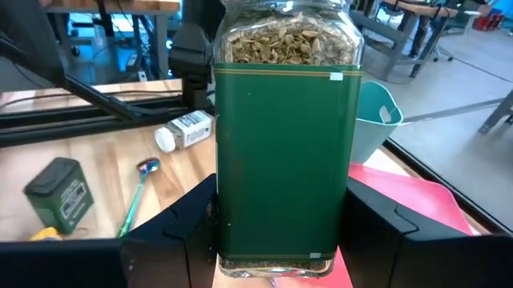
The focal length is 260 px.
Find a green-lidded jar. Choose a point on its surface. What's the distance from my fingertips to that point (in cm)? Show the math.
Where the fingertips would meet: pixel (281, 186), depth ≈ 10.9 cm
Green-lidded jar: pixel (289, 46), depth ≈ 7.0 cm
Ahead = object depth − fingertip depth = 7.0 − 10.9 = -3.9 cm
Right of the fingertips ≈ -0.1 cm
Down from the fingertips ≈ -4.4 cm
Total distance = √(ahead² + right² + down²) = √((-3.9)² + (-0.1)² + (-4.4)²) = 5.9 cm
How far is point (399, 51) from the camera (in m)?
3.186
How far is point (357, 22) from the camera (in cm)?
341.2
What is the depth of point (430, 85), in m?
3.343
